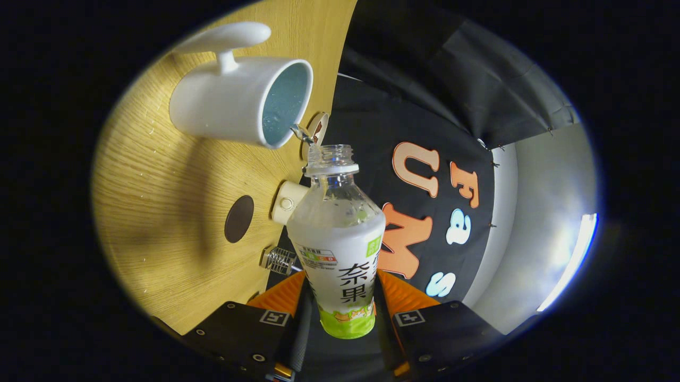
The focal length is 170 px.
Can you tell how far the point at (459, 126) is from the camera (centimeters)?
96.1 cm.
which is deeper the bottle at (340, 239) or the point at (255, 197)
The point at (255, 197).
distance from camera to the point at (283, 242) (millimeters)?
643 mm.
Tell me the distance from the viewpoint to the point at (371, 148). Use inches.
31.4 in.
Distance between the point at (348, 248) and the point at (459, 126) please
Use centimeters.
136.5 cm.
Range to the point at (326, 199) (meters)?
0.092 m.
